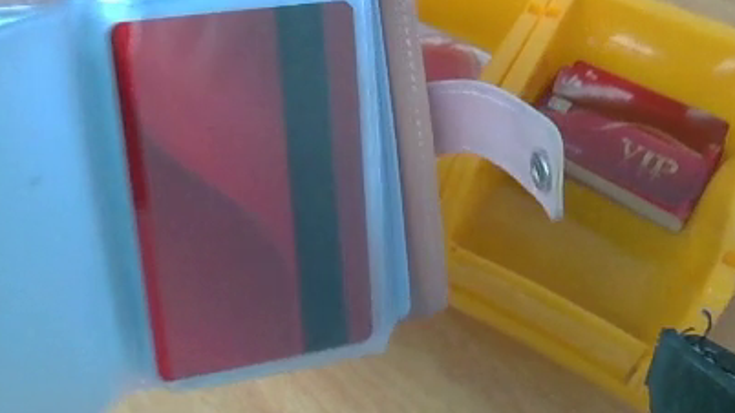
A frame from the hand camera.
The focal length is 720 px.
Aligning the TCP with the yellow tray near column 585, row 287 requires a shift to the right.
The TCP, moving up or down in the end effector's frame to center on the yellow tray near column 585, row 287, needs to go 16 centimetres down.
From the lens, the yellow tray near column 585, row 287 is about 36 centimetres away.
